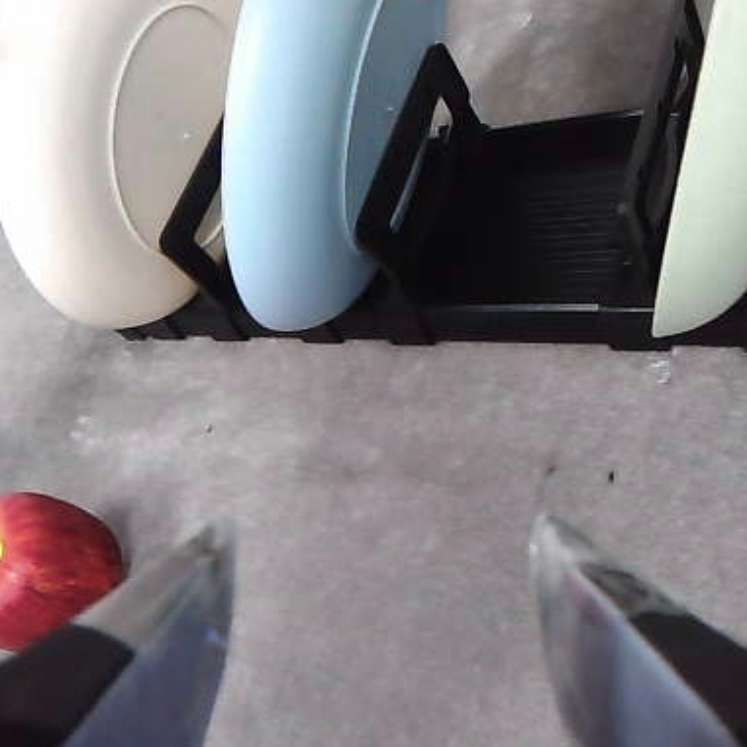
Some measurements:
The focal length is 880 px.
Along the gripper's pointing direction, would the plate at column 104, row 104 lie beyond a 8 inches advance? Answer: yes
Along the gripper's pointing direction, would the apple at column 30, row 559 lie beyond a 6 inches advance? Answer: yes
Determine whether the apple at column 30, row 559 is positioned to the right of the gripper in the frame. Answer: no
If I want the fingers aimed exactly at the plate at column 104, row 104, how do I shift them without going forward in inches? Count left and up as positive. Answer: [+4.7, +1.7]
